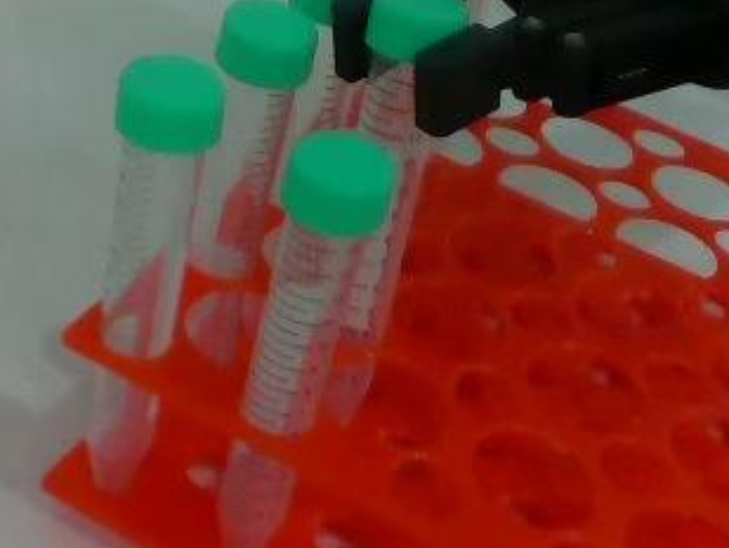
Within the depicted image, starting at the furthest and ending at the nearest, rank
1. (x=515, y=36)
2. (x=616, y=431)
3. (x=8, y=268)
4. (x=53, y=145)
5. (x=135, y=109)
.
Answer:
(x=53, y=145), (x=8, y=268), (x=616, y=431), (x=515, y=36), (x=135, y=109)

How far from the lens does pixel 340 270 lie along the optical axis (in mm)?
261

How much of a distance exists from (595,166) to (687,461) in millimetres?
136

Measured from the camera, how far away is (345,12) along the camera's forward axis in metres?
0.307

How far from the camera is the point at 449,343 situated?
333 millimetres

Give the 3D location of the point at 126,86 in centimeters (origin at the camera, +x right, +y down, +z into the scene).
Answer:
(-4.2, -3.3, 25.4)

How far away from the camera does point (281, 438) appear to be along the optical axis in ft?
0.937

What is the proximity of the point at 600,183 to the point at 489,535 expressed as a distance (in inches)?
6.50

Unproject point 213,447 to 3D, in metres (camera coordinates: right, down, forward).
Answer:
(-0.035, 0.040, 0.331)

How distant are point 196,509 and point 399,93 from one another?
0.102 metres

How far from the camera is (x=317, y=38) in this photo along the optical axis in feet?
0.956

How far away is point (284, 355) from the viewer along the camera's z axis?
0.276 metres

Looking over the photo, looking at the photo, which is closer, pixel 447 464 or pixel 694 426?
pixel 447 464

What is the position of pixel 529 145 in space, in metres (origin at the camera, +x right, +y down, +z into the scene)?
(0.051, -0.040, 0.444)

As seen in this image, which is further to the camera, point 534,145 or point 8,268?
point 534,145

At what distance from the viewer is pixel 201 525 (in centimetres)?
31.7

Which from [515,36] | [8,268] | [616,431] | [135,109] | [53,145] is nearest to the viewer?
[135,109]

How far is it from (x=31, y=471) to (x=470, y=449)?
0.101m

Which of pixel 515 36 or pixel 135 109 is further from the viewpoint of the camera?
pixel 515 36

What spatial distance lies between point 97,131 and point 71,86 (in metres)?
0.026

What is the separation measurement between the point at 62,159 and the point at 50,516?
138mm

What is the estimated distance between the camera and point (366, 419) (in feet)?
0.995

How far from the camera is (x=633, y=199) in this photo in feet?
1.452
